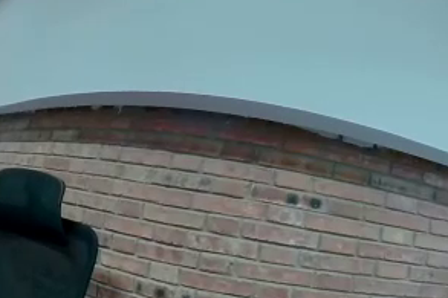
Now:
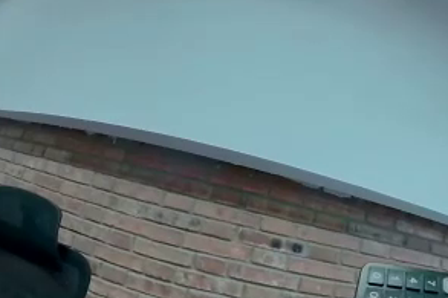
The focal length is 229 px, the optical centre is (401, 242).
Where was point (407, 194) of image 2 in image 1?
[436, 141]
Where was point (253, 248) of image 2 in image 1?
[267, 205]
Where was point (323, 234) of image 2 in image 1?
[343, 188]
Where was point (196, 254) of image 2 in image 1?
[207, 215]
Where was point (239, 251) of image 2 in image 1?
[252, 209]
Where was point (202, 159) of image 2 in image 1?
[210, 116]
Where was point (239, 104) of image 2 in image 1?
[245, 53]
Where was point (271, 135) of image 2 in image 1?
[281, 80]
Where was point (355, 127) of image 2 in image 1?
[375, 69]
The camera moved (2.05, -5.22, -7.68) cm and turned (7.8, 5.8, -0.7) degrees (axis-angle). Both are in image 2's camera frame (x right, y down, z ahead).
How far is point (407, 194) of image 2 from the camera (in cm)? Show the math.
In image 1: (436, 141)
Lens distortion: too large to triangulate
Depth ~ 80.5 cm
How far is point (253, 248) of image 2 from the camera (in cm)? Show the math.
In image 1: (267, 205)
Lens distortion: too large to triangulate
Depth ~ 67.2 cm
